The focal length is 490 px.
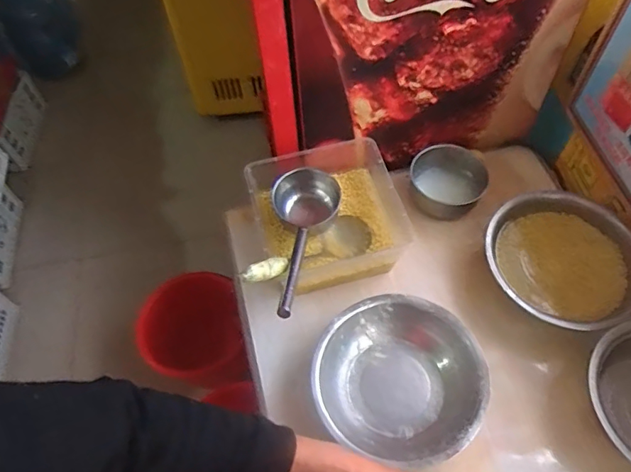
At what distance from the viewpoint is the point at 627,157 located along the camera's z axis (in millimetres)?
1033

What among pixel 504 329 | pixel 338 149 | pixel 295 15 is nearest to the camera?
pixel 295 15

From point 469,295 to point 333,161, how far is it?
1.412 ft

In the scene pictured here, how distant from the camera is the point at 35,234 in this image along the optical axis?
6.158ft

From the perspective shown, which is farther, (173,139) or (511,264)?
(173,139)

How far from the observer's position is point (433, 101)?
1.106m

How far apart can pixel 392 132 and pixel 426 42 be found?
26.1 centimetres

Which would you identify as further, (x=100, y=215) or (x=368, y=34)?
(x=100, y=215)

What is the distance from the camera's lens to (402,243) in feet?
3.190

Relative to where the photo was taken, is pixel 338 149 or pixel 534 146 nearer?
pixel 338 149

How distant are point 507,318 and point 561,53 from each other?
58.0 cm

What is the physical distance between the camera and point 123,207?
1.921m

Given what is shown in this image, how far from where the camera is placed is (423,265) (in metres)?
1.103

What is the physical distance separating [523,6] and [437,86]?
220 millimetres

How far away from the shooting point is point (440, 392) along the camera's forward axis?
0.928m

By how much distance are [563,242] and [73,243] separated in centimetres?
164.2

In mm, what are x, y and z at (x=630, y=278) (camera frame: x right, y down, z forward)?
(647, 88, 981)

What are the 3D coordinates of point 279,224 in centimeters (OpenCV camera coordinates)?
(-8.0, -2.6, 108.2)

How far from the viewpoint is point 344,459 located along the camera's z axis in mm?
452

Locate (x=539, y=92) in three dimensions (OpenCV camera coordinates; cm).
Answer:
(52.1, -33.5, 113.3)

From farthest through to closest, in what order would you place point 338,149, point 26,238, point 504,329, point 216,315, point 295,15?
point 26,238 > point 216,315 > point 338,149 > point 504,329 > point 295,15

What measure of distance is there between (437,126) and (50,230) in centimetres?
150.8

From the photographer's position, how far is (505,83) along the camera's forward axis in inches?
43.25
